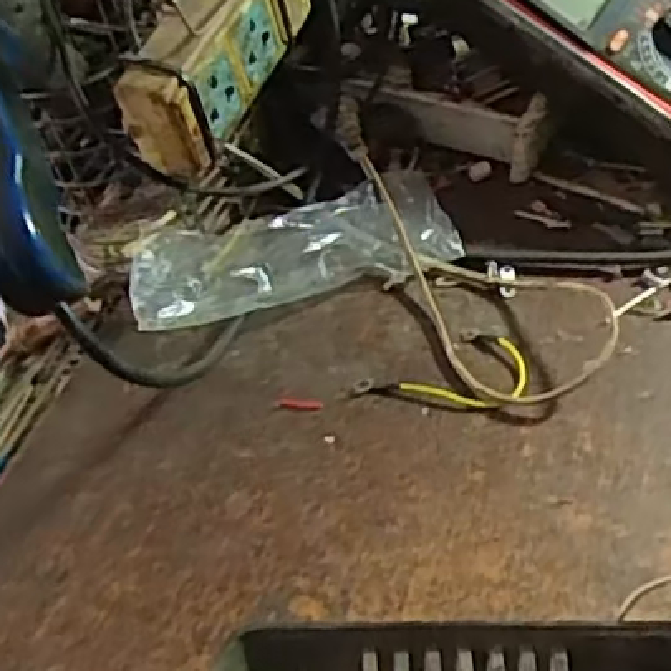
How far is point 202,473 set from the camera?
437 mm

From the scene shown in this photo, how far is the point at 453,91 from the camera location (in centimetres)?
53.1

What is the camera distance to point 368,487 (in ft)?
1.385

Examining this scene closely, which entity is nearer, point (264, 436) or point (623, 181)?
point (264, 436)

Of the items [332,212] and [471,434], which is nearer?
[471,434]

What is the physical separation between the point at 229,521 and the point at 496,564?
11.6 centimetres

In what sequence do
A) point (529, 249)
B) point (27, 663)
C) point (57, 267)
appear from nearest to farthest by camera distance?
point (57, 267)
point (27, 663)
point (529, 249)

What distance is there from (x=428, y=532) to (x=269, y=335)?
0.135 meters

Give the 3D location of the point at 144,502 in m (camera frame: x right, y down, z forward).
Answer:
(-0.084, 0.074, 0.426)

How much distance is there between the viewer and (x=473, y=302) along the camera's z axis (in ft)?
1.595

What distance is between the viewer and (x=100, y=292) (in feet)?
1.622

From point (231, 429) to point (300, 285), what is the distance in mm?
85

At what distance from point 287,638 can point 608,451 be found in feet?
0.579

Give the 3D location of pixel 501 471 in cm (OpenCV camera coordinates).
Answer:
(7.4, 6.1, 42.3)

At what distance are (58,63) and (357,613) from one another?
0.868 ft

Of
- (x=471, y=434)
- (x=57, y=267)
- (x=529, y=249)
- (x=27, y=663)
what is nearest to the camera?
(x=57, y=267)

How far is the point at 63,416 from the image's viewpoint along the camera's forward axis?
46.7 cm

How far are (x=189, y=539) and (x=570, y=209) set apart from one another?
0.272m

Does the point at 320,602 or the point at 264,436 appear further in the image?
the point at 264,436

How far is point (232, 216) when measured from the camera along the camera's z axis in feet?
1.750

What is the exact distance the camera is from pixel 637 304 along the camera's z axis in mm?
477

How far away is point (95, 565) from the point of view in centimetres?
41.0

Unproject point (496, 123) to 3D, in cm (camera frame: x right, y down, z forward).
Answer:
(9.0, -11.9, 52.1)
